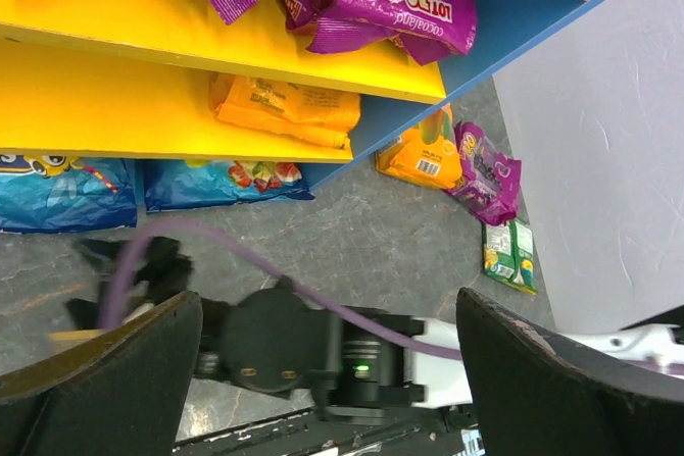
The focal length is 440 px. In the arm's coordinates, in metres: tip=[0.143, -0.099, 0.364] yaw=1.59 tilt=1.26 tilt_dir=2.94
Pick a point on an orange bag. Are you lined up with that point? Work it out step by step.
Orange bag: at (308, 112)
Spot straight below the gripper: (131, 360)
Error right in the image ~ 0.089 m
Error up in the image ~ 0.205 m
Image right, in the arm's axes = (cos(yaw), sin(yaw)) = (cos(1.59), sin(1.59)) = (-0.019, 1.000)
Image up, in the arm's axes = (-sin(yaw), cos(yaw)) = (-1.000, -0.019)
Move = error right * image right + error up * image up = 0.089 * (-0.019, 1.000) + 0.205 * (-1.000, -0.019) = (-0.207, 0.085) m
Target = tip + move = (0.143, -0.099) + (-0.207, 0.085) = (-0.064, -0.014) m
Distance to move = sqrt((-0.207)**2 + 0.085**2) = 0.224 m
Lined up (within 0.02 m)? 0.224 >= 0.02, so no
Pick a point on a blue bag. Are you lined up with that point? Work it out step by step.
Blue bag: at (189, 184)
Spot straight below the gripper: (131, 360)
Error right in the image ~ 0.028 m
Error up in the image ~ 0.180 m
Image right, in the arm's axes = (cos(yaw), sin(yaw)) = (cos(1.59), sin(1.59)) = (-0.019, 1.000)
Image up, in the arm's axes = (-sin(yaw), cos(yaw)) = (-1.000, -0.019)
Move = error right * image right + error up * image up = 0.028 * (-0.019, 1.000) + 0.180 * (-1.000, -0.019) = (-0.181, 0.025) m
Target = tip + move = (0.143, -0.099) + (-0.181, 0.025) = (-0.038, -0.074) m
Distance to move = sqrt((-0.181)**2 + 0.025**2) = 0.183 m
Lined up (within 0.02 m)? 0.183 >= 0.02, so no
